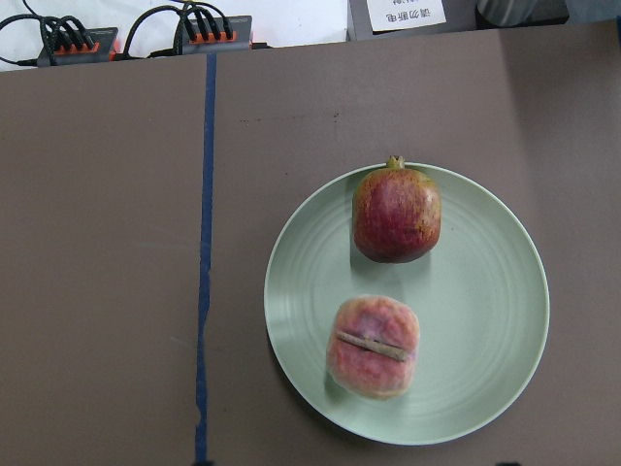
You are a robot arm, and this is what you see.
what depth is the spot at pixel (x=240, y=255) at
41.3 cm
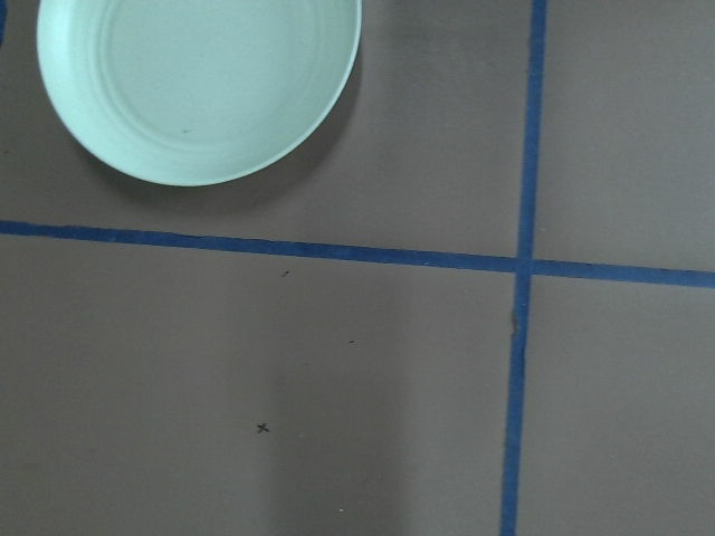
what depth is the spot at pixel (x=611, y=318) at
33.4 cm
